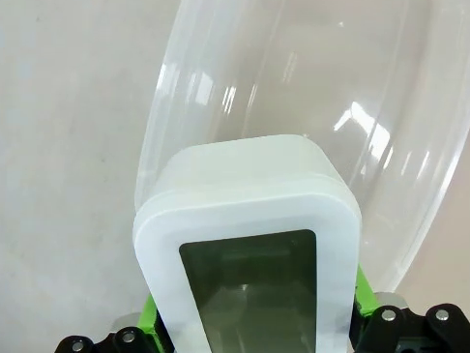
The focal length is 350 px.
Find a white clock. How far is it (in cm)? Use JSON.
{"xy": [247, 226], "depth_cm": 10.1}
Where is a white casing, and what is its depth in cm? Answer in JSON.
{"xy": [270, 185], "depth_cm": 10.0}
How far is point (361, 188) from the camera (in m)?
0.32
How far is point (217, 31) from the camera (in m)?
0.27
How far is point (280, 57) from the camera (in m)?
0.32
